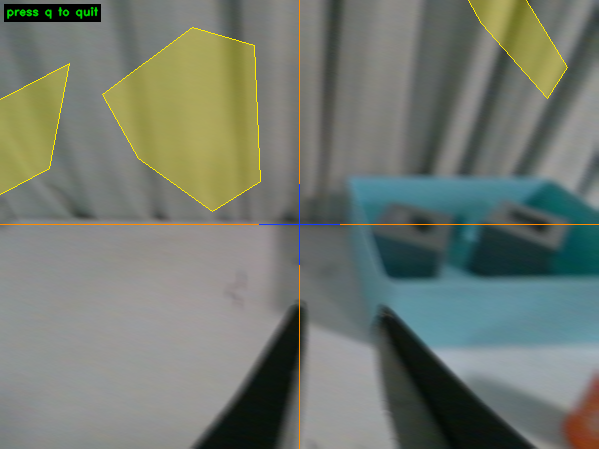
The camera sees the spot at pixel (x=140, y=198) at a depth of 23.1 inches.
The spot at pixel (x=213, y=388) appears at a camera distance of 14.4 inches.
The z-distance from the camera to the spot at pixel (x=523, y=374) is 15.3 inches.
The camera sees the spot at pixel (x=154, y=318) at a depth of 17.3 inches.
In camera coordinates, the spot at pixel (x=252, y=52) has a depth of 17.8 inches.
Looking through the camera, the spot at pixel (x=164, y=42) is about 17.5 inches away.
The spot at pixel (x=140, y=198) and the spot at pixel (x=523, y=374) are 22.2 inches apart.
